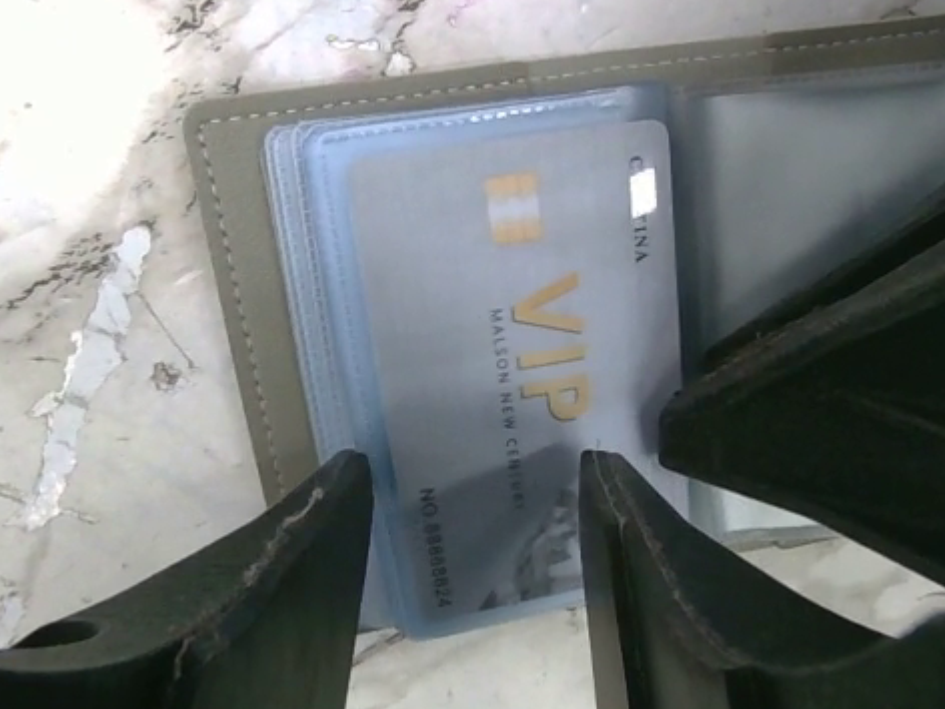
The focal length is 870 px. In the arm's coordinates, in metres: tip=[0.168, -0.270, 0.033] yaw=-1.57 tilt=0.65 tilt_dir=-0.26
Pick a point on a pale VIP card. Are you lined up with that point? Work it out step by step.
Pale VIP card: at (515, 225)
Going straight down, the gripper lands at: (472, 455)
Error right in the image ≈ 0.007 m
Error up in the image ≈ 0.042 m
Image right, in the arm's axes = (cos(yaw), sin(yaw)) = (cos(-1.57), sin(-1.57)) = (0.001, -1.000)
Image up, in the arm's axes = (-sin(yaw), cos(yaw)) = (1.000, 0.001)
Move = error right * image right + error up * image up = 0.007 * (0.001, -1.000) + 0.042 * (1.000, 0.001) = (0.042, -0.007) m
Goal = tip + move = (0.168, -0.270) + (0.042, -0.007) = (0.210, -0.277) m
Length of the move = sqrt(0.042^2 + (-0.007)^2) = 0.043 m
Lined up (within 0.02 m)? 0.043 >= 0.02, so no
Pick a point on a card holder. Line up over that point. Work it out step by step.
Card holder: at (827, 121)
Going straight down, the gripper lands at: (472, 455)
Error right in the image ≈ 0.062 m
Error up in the image ≈ 0.059 m
Image right, in the arm's axes = (cos(yaw), sin(yaw)) = (cos(-1.57), sin(-1.57)) = (0.001, -1.000)
Image up, in the arm's axes = (-sin(yaw), cos(yaw)) = (1.000, 0.001)
Move = error right * image right + error up * image up = 0.062 * (0.001, -1.000) + 0.059 * (1.000, 0.001) = (0.059, -0.062) m
Goal = tip + move = (0.168, -0.270) + (0.059, -0.062) = (0.227, -0.332) m
Length of the move = sqrt(0.059^2 + (-0.062)^2) = 0.086 m
Lined up before moving (within 0.02 m)? 0.086 >= 0.02, so no
